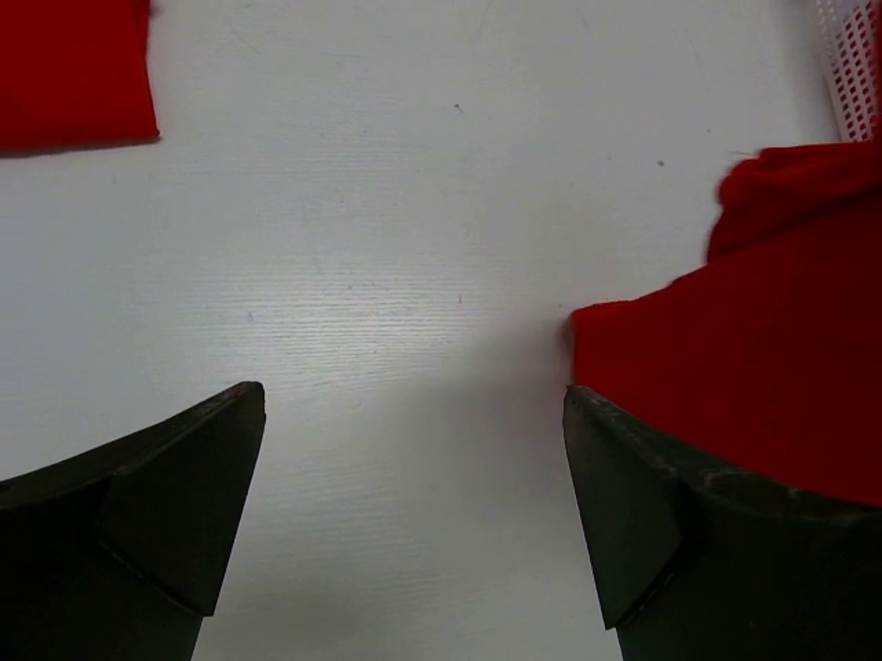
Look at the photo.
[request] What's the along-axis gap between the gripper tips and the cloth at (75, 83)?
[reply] ~0.296 metres.
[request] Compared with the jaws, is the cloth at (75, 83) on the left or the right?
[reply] Left.
